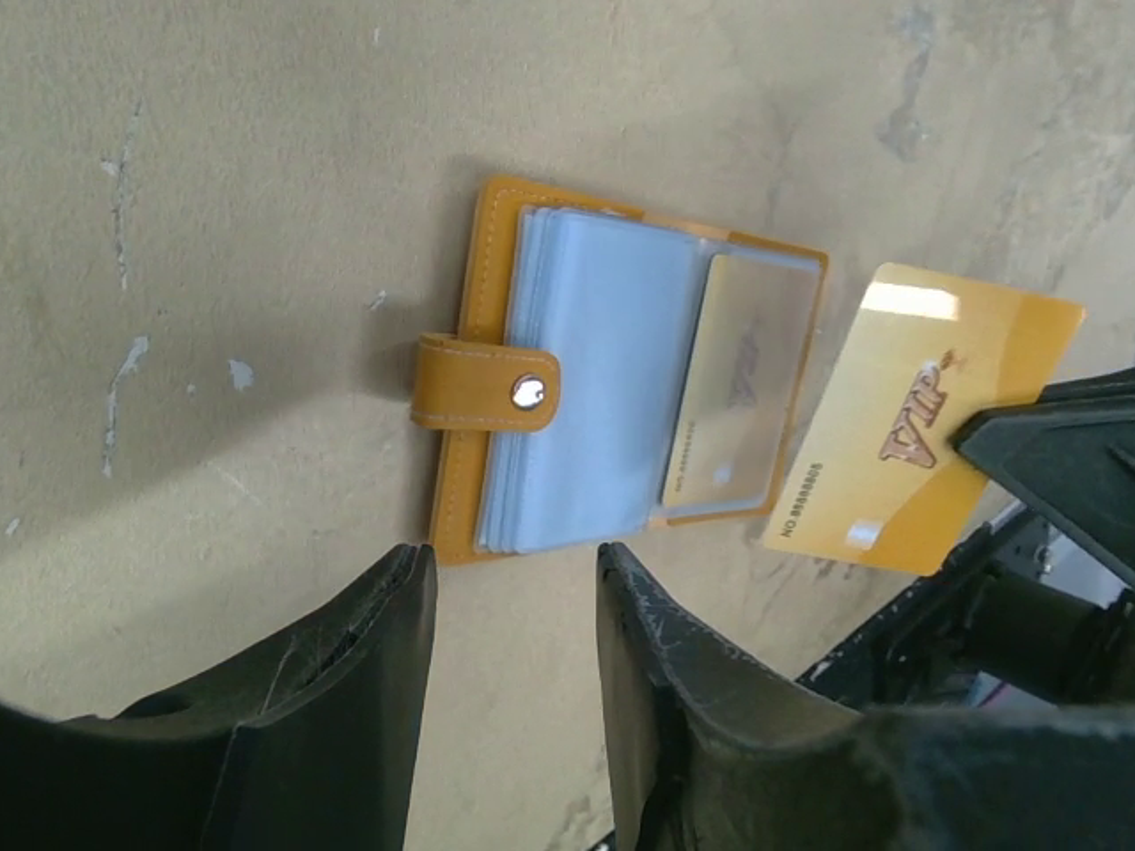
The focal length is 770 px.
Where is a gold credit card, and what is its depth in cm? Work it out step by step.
Pixel: (908, 417)
Endpoints: (862, 565), (983, 283)
Span in the image = √((983 - 862)² + (565 - 283)²) = 307 px
Real span ≈ 8.4 cm
Distance from the camera = focal length × real span / span in the image = 770 × 8.4 / 307 = 21.1 cm
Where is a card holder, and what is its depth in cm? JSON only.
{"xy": [600, 382], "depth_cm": 21.7}
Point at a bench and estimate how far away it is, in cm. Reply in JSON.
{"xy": [144, 268], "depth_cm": 15.3}
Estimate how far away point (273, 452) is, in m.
0.180
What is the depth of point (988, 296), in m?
0.182
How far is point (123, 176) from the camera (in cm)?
14.6
